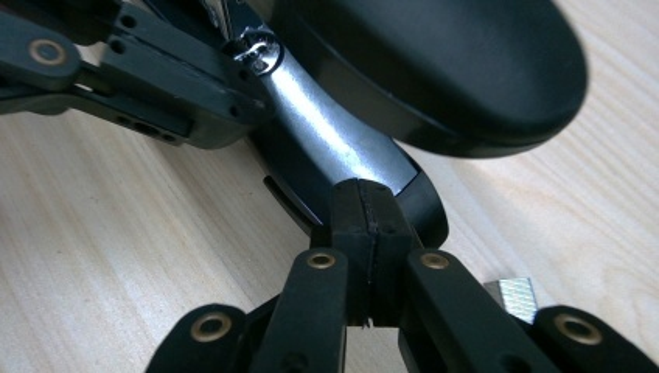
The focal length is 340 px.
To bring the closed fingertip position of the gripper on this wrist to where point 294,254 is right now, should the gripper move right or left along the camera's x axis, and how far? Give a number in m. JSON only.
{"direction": "left", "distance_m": 0.022}

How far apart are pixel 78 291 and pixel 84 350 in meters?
0.02

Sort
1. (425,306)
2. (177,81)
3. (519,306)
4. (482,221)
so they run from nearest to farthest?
(425,306) < (177,81) < (519,306) < (482,221)

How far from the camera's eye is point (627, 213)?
0.15 m

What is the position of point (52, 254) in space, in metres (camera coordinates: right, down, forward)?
(-0.099, 0.024, 0.120)

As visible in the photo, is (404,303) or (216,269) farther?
(216,269)

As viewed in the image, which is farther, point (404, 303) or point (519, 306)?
point (519, 306)

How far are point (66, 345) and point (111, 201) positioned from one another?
0.05 metres

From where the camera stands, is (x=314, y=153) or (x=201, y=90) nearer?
(x=201, y=90)

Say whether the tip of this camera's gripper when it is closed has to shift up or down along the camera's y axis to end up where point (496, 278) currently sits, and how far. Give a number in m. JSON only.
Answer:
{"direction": "down", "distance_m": 0.030}

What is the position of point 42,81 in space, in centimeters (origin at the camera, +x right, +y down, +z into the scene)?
(-5.3, -1.9, 6.2)

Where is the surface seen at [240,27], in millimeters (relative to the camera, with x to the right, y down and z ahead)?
(-37, -66, 139)

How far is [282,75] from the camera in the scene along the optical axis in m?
0.14

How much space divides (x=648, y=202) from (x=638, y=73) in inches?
2.97

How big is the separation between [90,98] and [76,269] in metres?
0.08

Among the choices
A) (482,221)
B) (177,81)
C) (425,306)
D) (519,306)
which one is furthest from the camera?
(482,221)

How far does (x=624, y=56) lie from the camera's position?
18.1 centimetres

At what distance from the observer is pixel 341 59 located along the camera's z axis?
56mm

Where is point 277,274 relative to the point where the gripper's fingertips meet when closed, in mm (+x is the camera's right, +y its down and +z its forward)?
(-28, 26, 12)

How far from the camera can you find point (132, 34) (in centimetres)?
7.1

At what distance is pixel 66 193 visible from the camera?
12.8cm

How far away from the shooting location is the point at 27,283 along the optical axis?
11.6cm

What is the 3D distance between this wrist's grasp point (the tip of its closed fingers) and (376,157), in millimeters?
26

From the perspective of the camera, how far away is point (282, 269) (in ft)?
0.41

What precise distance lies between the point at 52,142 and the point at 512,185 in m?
0.19

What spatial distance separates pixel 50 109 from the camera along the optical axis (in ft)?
0.24

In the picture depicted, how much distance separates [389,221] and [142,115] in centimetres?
6.1
